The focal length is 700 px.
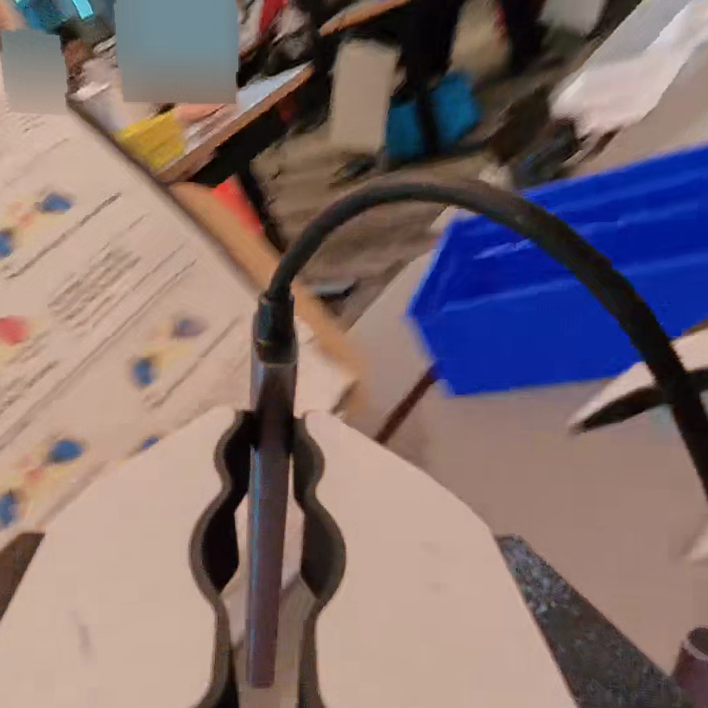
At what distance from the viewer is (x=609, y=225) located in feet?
2.47

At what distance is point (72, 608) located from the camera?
0.245 feet

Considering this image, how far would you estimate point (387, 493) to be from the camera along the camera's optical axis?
10.1cm

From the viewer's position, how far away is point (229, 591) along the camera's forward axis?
0.51 metres

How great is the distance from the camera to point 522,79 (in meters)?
4.32

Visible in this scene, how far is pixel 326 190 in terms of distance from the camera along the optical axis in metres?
4.06

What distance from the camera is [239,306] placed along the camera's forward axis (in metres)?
0.54

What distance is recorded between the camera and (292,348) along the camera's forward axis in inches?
5.16

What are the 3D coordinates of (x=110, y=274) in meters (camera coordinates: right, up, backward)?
(-0.175, 0.051, -0.491)

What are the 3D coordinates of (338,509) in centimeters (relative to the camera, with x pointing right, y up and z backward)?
(-0.3, -2.3, -9.7)

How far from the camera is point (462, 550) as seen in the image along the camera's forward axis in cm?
9.1
